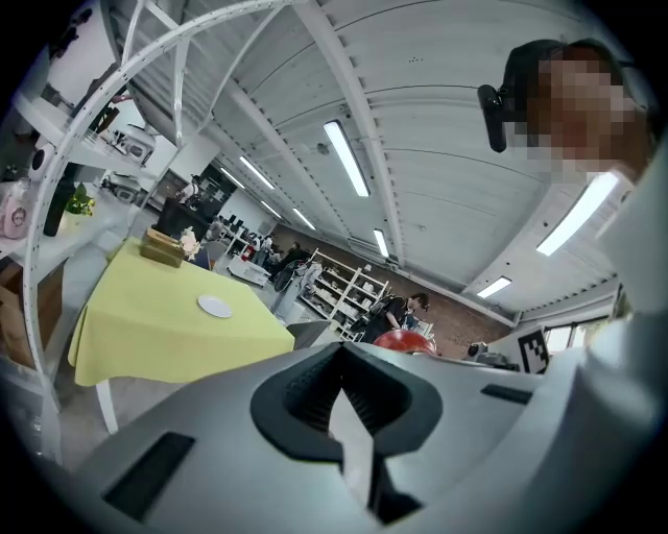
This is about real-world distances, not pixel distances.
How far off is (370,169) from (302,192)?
264.8 centimetres

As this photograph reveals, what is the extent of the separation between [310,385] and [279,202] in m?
5.739

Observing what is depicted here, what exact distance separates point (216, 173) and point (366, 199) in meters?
5.355

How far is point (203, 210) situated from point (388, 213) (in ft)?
20.027

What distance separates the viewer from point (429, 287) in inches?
171.15

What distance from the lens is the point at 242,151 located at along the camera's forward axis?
3.642 meters

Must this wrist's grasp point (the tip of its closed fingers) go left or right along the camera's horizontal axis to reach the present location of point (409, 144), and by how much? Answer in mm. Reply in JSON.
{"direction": "right", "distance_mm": 884}

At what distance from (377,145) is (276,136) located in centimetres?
206.8

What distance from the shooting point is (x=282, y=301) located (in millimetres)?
2736

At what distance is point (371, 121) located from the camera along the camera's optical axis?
56.17 inches

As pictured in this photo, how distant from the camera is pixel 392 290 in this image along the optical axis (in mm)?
4766

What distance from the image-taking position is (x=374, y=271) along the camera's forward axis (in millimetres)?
5207

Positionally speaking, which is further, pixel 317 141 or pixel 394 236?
pixel 394 236

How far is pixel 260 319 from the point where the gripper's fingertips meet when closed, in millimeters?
792

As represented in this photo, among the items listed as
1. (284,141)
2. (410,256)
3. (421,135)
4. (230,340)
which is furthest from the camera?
(410,256)

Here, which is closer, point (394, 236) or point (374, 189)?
point (374, 189)

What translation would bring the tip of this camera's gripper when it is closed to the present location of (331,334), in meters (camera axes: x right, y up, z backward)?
(-0.136, -1.855, -4.007)

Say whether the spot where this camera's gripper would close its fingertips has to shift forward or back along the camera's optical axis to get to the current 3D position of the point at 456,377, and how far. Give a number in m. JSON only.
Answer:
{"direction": "back", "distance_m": 0.057}

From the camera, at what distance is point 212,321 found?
47.4cm

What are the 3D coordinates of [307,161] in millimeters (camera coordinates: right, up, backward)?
(-599, 2177, -2927)

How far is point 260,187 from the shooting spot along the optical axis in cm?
469.1

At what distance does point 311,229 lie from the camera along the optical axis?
18.789 ft

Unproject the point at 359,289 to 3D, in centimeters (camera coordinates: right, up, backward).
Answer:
(74.4, -77.8, -492.2)

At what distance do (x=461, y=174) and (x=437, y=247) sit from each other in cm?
197.1

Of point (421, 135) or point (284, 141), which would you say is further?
point (284, 141)

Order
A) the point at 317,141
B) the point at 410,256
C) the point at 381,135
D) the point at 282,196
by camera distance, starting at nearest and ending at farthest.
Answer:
1. the point at 381,135
2. the point at 317,141
3. the point at 410,256
4. the point at 282,196

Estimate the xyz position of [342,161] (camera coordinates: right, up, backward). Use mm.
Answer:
(92, 1402, -1901)
